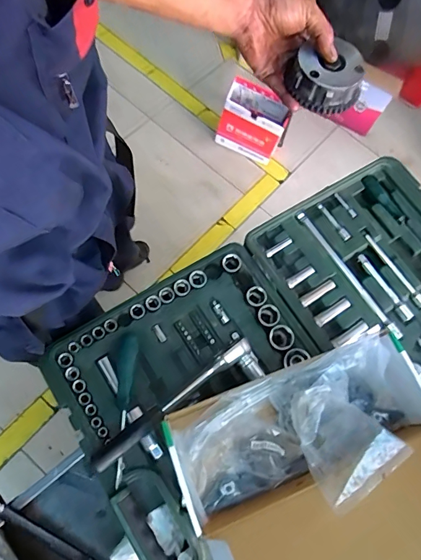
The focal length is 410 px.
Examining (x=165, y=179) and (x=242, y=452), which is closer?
(x=242, y=452)

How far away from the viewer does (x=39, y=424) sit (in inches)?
51.63

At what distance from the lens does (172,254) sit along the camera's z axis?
1547 mm

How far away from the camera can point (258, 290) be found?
23.96 inches

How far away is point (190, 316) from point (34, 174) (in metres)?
0.350

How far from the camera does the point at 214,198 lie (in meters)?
1.615

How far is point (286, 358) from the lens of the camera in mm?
573

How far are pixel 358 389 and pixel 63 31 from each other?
50.8 centimetres

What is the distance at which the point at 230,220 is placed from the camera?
1.588 m

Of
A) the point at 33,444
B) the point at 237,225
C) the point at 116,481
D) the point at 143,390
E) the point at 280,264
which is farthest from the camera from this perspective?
the point at 237,225

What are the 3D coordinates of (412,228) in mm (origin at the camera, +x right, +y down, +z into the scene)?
(335, -86, 686)

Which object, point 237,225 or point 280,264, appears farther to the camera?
point 237,225

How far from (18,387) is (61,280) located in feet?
3.654

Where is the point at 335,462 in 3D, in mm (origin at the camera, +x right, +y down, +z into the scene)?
(133, 195, 440)

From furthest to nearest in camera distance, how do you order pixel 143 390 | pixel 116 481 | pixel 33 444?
pixel 33 444 > pixel 143 390 > pixel 116 481

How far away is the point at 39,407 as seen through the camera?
133.5cm

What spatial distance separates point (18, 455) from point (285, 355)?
3.420 ft

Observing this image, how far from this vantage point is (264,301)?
60.1cm

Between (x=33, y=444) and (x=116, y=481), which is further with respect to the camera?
(x=33, y=444)

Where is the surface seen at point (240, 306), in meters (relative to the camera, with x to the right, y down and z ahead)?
(0.044, 0.038, 0.605)

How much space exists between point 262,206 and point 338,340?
3.472 feet

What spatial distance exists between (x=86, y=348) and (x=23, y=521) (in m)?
0.228

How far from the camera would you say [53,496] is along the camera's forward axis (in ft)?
1.894
